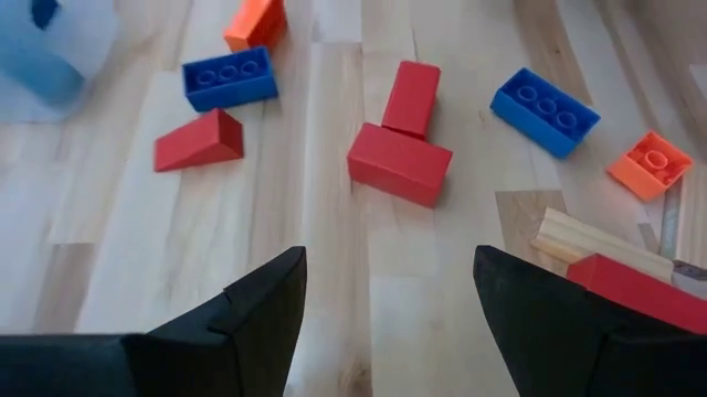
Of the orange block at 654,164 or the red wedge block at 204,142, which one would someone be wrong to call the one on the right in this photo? the red wedge block
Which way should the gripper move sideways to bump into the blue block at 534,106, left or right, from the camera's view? right
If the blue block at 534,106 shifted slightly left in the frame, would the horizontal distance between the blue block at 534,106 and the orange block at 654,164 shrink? no
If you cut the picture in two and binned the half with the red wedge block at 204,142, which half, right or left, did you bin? left
